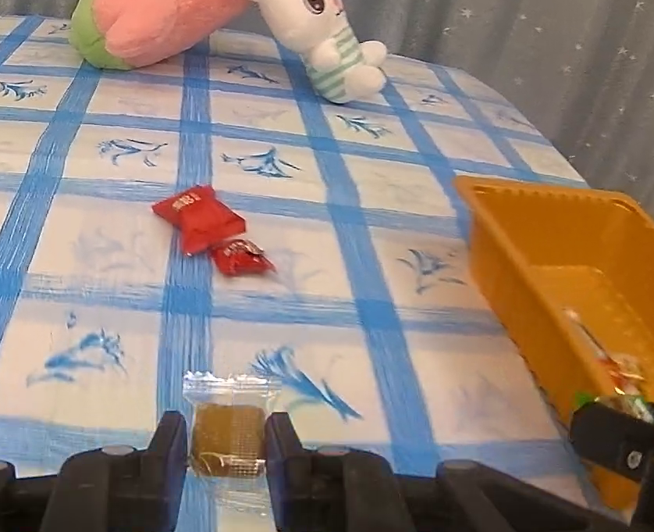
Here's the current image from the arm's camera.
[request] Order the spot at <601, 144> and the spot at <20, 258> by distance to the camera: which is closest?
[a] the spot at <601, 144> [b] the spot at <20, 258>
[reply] [b] the spot at <20, 258>
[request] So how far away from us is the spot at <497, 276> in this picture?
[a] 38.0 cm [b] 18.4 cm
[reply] [a] 38.0 cm
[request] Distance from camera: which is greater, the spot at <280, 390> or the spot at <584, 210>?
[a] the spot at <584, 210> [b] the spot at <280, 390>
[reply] [a] the spot at <584, 210>
